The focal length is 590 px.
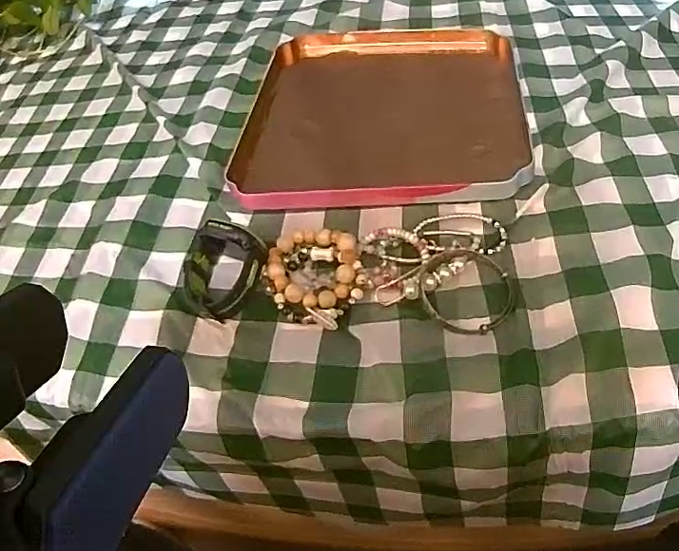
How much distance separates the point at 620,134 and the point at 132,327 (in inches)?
16.78

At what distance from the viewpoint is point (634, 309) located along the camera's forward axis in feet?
1.107

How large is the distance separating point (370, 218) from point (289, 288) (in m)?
0.092

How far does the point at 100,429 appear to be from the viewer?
90mm

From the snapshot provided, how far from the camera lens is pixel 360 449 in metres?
0.344

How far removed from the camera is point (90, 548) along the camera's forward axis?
0.260 feet

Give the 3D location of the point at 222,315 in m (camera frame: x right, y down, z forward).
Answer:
(-0.080, 0.029, 0.395)

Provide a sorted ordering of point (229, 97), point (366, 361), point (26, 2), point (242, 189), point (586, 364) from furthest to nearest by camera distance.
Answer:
point (26, 2), point (229, 97), point (242, 189), point (366, 361), point (586, 364)

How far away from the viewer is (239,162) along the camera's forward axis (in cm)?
49.5

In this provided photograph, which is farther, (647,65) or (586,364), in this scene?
(647,65)

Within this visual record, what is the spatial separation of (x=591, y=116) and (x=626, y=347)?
0.801ft

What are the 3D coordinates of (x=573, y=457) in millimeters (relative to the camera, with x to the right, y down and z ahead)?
(133, 113, 315)

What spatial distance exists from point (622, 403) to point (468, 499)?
12.3cm

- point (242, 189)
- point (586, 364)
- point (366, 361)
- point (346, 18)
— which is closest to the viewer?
point (586, 364)

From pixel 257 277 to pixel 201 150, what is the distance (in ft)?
0.559

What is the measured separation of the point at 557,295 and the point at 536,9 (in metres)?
0.414

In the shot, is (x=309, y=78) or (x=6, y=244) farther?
(x=309, y=78)

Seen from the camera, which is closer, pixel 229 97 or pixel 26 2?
pixel 229 97

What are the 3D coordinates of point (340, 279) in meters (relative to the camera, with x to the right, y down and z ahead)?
(0.001, 0.003, 0.389)

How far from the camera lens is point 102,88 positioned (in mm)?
634

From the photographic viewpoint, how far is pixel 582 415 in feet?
1.014

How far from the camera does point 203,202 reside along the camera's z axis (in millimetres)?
479

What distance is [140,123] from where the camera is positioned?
572mm
